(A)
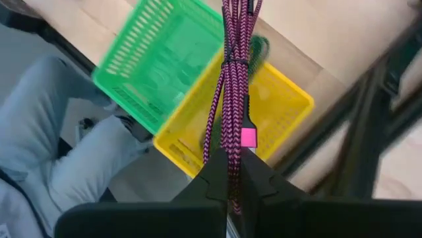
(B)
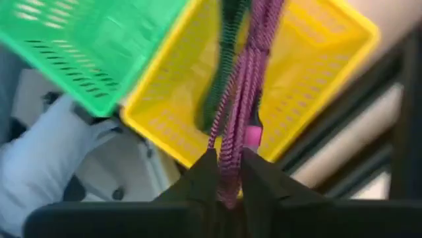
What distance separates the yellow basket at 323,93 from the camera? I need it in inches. 5.6
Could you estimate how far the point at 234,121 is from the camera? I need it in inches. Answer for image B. 3.8
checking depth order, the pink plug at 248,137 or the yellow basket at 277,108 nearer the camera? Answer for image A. pink plug
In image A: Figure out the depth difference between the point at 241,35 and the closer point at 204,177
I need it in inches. 2.3
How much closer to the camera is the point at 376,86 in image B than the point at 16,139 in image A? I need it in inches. 10.7
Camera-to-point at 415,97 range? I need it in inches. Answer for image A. 9.0
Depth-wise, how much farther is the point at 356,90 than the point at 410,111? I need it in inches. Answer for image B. 2.2
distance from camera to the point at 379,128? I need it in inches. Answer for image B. 7.6
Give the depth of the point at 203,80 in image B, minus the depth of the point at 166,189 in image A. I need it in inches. -23.7
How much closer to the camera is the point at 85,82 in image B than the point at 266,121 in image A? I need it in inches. 3.7
